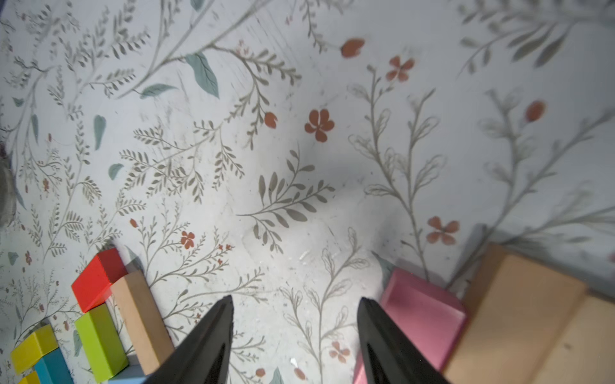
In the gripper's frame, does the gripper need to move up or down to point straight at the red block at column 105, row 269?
For pointing at the red block at column 105, row 269, the required vertical shift in the end effector's frame is down.
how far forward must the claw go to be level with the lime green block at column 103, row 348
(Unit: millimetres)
Approx. 51 millimetres.
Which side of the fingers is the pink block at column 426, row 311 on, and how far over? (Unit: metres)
Looks like 0.056 metres to the right.
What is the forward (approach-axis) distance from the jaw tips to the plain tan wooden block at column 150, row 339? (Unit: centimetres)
The plain tan wooden block at column 150, row 339: 3.9 centimetres.
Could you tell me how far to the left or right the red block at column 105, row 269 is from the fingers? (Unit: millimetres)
Looks like 168 millimetres to the left.
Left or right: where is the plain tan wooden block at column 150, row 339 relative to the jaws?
It's left for the plain tan wooden block at column 150, row 339.
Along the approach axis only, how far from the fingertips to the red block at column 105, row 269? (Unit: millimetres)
Approximately 73 millimetres.
